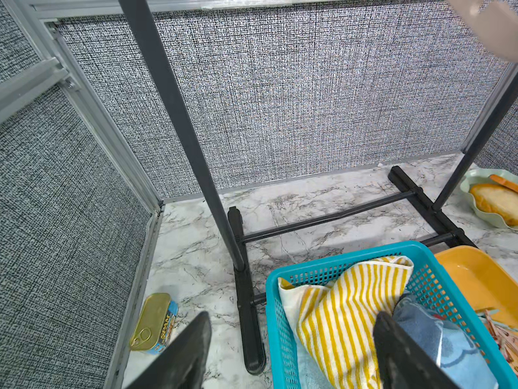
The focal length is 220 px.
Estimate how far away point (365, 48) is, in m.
0.56
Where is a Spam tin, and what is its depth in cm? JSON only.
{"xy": [153, 323], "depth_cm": 41.5}
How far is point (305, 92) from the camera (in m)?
0.60
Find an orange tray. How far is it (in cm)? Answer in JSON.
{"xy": [495, 279], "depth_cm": 46.9}
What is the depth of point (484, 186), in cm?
60.9
